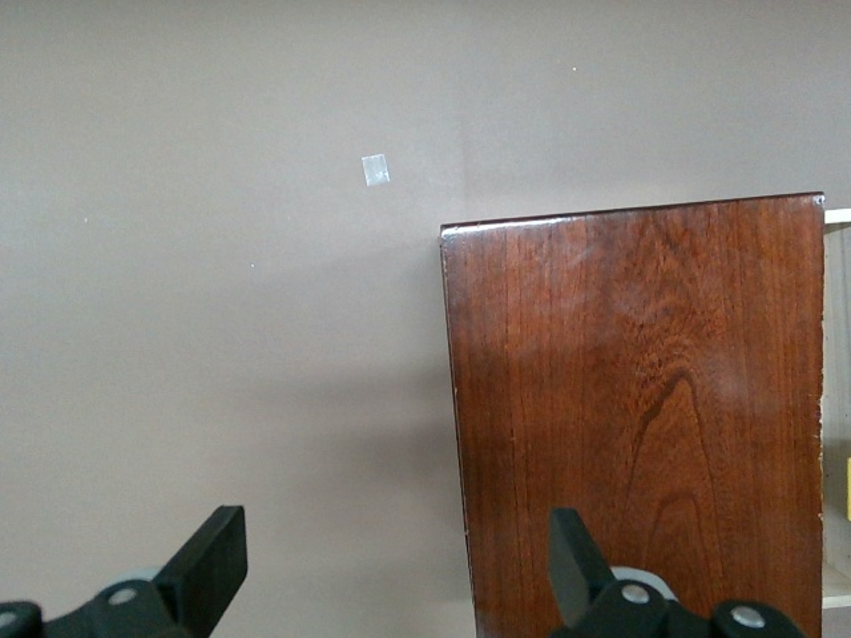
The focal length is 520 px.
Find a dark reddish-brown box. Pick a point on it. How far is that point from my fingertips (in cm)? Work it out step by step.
Where the fingertips would meet: at (397, 519), depth ≈ 16.4 cm
Dark reddish-brown box: at (638, 398), depth ≈ 35.8 cm
Ahead = object depth - fingertip depth = 35.8 - 16.4 = 19.4 cm
Right of the fingertips ≈ 15.6 cm
Down from the fingertips ≈ -1.1 cm
Straight-line distance = √(ahead² + right² + down²) = √(19.4² + 15.6² + (-1.1)²) = 24.9 cm
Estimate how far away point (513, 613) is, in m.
0.379
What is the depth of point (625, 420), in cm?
36.0
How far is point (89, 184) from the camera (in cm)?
54.4
